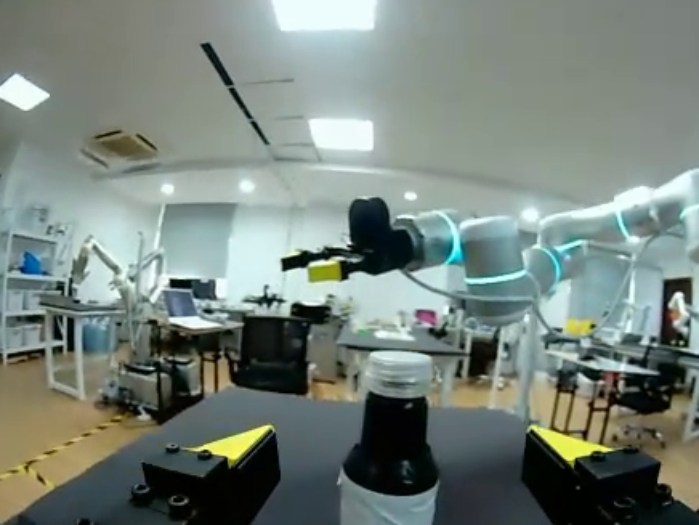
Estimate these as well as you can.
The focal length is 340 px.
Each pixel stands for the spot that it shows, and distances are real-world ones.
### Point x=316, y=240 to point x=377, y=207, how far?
14.3 ft

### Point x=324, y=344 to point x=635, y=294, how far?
15.8 ft

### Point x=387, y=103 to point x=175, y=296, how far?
6.7 ft

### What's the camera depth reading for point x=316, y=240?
15.7 ft

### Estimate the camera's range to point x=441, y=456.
1.5 ft

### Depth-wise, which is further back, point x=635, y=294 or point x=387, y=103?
Point x=635, y=294

